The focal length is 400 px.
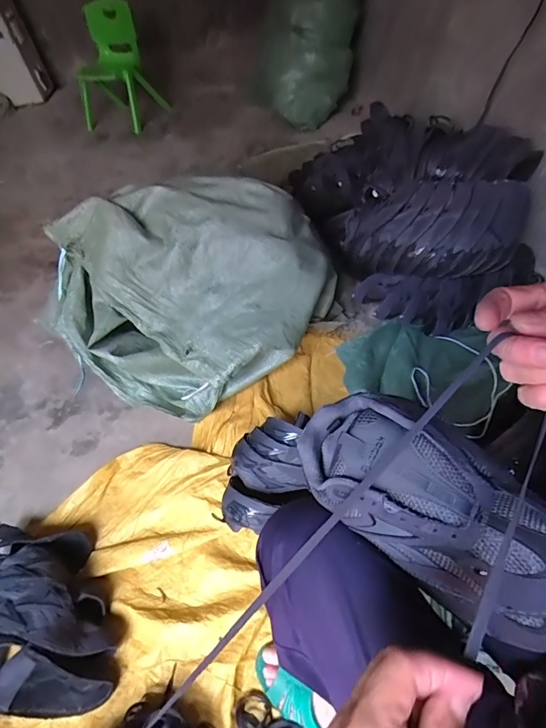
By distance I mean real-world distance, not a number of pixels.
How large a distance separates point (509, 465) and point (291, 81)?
6.433 ft

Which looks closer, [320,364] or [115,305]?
[115,305]

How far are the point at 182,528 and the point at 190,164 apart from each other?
5.023ft

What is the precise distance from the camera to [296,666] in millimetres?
373

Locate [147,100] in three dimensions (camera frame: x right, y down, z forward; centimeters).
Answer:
(-69.2, -145.8, 223.4)

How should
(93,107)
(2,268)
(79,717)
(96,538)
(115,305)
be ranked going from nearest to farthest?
(79,717), (96,538), (115,305), (2,268), (93,107)

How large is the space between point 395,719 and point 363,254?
946 millimetres

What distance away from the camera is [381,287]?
3.566 feet

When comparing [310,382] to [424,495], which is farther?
[310,382]

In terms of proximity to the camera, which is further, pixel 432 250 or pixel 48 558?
pixel 432 250

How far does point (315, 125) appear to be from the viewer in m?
2.169

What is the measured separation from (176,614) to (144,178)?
5.348 ft

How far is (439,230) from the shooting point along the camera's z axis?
0.941m

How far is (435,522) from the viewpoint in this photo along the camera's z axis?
32.3 centimetres

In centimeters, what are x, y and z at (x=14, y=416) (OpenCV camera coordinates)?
(-69.2, 14.0, 108.4)

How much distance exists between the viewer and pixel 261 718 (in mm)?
639

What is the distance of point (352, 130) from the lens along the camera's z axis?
2.014 meters

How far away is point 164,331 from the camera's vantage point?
0.944 m

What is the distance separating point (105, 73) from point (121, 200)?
1773 mm

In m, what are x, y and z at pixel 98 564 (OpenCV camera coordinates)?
(-0.347, 0.398, 0.803)

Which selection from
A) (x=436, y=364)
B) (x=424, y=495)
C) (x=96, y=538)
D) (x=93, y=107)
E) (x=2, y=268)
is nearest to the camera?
(x=424, y=495)

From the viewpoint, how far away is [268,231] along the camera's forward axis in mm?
931

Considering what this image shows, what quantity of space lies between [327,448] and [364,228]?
2.499 ft
